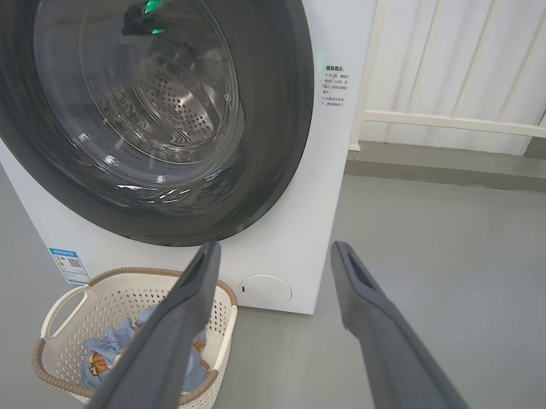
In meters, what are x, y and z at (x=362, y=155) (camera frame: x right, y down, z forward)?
(0.346, -0.189, 1.096)

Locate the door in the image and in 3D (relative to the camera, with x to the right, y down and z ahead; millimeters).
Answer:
[272,113], at (-1, -105, 323)

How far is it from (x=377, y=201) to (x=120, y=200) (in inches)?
31.96

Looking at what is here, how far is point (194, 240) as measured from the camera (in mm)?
437

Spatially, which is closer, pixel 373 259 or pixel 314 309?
pixel 314 309

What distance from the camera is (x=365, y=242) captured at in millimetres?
792

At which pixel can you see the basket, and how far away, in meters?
[91, 332], 0.469 meters

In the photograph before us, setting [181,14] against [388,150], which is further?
[388,150]

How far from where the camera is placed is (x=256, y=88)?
0.320m

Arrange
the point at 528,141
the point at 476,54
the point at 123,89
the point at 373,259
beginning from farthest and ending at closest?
1. the point at 528,141
2. the point at 476,54
3. the point at 373,259
4. the point at 123,89

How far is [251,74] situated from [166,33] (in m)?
0.144

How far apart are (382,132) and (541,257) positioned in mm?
674

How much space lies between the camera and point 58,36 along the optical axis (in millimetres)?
349

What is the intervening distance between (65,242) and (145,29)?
0.428 meters

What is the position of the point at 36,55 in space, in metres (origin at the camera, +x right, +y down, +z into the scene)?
(-0.319, -0.201, 0.353)

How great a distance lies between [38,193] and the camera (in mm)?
471

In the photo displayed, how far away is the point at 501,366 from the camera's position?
0.508m

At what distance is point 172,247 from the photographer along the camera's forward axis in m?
0.508

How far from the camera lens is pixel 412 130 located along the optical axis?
3.805 feet
